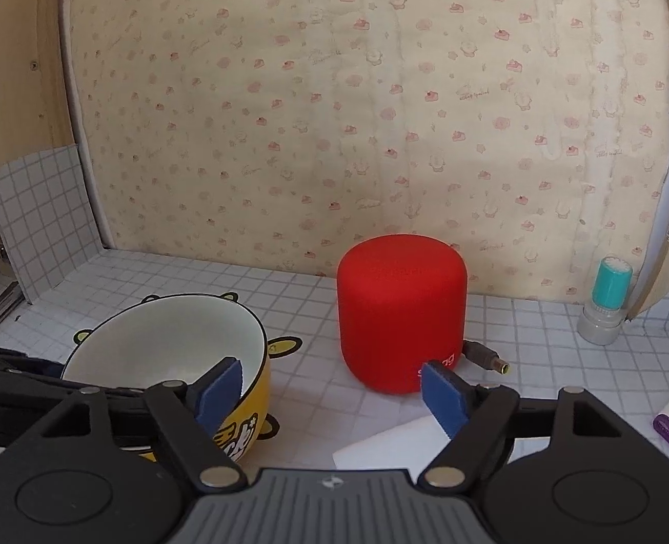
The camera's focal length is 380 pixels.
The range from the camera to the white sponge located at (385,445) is 18 centimeters.
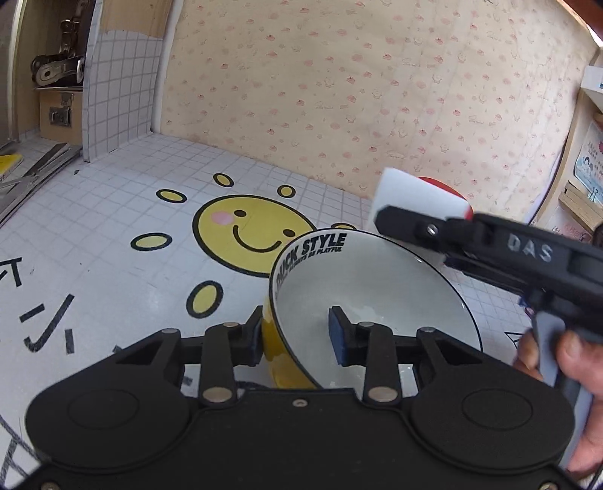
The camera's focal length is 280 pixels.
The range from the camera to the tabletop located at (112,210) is 21 centimeters.
